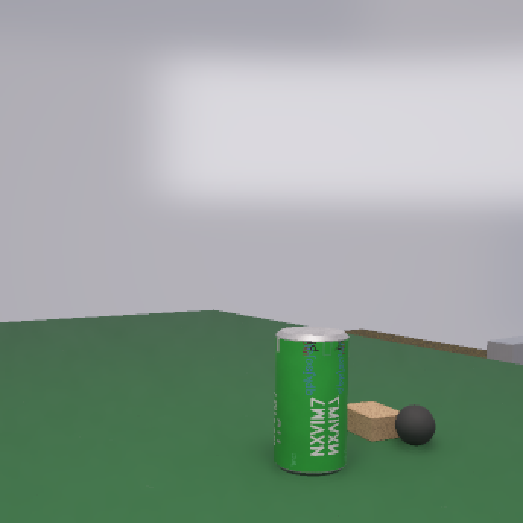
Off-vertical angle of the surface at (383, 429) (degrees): 0°
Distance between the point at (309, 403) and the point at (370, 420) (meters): 0.133 m
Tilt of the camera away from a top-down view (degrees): 88°
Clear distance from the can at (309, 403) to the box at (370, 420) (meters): 0.064 m
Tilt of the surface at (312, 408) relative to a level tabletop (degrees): 90°
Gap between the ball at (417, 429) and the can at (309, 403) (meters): 0.074 m
